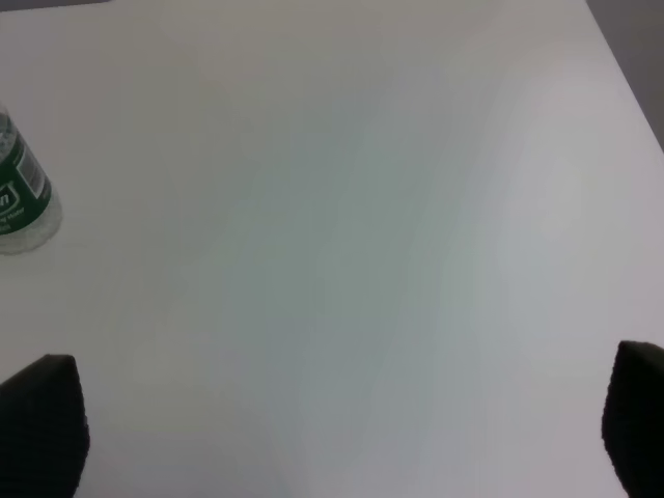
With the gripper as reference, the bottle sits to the left.
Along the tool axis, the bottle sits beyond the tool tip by 28.4 cm.
